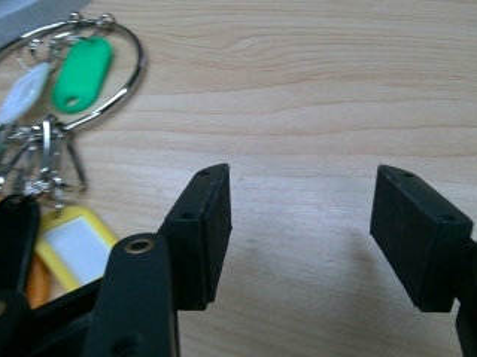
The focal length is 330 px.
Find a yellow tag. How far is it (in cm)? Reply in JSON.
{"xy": [76, 240], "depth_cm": 11.7}
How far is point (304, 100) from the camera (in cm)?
15.2
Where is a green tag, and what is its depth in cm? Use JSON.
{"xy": [88, 61], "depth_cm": 16.4}
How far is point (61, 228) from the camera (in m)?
0.120
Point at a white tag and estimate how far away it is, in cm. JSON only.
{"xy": [26, 89], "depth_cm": 15.4}
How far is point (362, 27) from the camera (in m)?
0.175
